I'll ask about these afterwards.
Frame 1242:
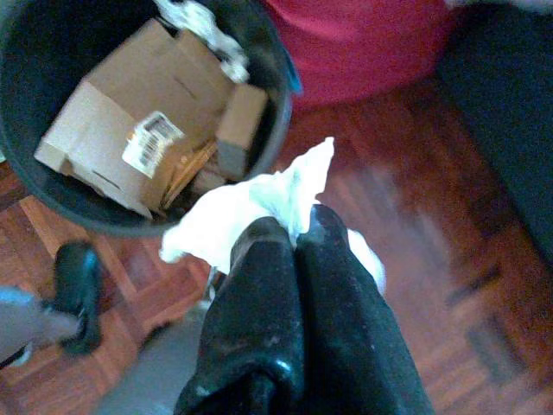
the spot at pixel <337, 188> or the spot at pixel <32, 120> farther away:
spot at pixel <337, 188>
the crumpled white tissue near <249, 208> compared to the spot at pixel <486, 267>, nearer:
crumpled white tissue near <249, 208>
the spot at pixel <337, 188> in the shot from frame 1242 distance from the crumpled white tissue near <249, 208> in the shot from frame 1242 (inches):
22.3
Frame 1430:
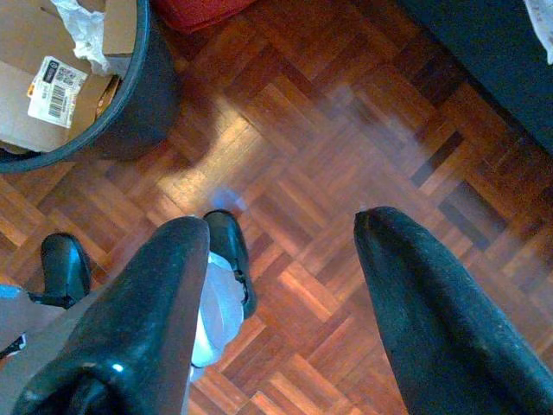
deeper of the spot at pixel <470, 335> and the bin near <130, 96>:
bin near <130, 96>
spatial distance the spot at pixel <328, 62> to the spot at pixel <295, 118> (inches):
4.5
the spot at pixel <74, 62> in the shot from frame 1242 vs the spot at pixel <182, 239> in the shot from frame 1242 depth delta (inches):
12.6
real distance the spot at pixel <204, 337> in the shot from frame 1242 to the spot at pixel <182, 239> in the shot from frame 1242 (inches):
2.1
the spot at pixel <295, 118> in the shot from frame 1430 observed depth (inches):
24.8
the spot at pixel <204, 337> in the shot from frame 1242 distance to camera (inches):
2.4
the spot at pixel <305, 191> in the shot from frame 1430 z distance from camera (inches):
25.1
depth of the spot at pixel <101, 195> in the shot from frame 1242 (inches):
17.2
